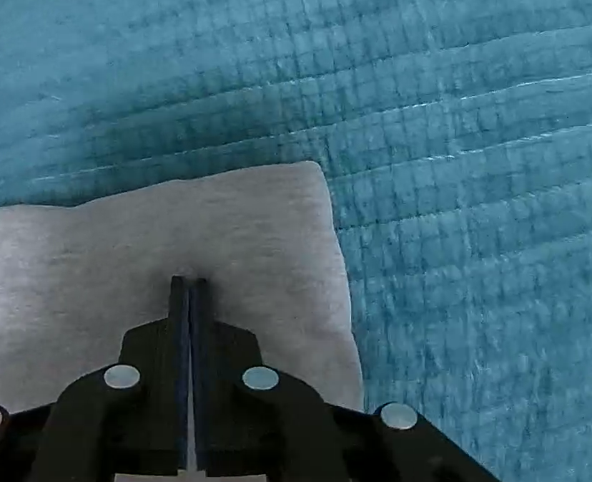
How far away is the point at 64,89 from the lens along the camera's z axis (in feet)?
0.56

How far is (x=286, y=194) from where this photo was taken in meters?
0.14

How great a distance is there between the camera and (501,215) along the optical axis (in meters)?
0.14

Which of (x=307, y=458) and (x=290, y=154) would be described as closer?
(x=307, y=458)

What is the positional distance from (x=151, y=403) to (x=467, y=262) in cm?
11.4

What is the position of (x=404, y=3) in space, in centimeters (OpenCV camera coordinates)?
(4.6, -8.6, 14.7)

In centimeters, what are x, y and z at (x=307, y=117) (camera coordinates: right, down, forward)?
(0.5, -4.4, 15.5)

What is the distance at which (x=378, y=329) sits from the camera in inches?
6.05

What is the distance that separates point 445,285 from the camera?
14.9 centimetres

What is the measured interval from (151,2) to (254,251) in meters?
0.12

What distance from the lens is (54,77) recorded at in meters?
0.17

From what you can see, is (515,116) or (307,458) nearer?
(307,458)

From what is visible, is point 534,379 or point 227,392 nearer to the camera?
point 227,392

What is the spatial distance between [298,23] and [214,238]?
8.8cm

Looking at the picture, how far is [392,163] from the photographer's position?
151 mm

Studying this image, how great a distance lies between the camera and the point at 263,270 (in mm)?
134

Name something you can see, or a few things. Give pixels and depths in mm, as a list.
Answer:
- grey garment [58,281]: 136 mm
- teal crinkle-weave bedspread [437,88]: 147 mm

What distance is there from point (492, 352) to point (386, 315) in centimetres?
4.4
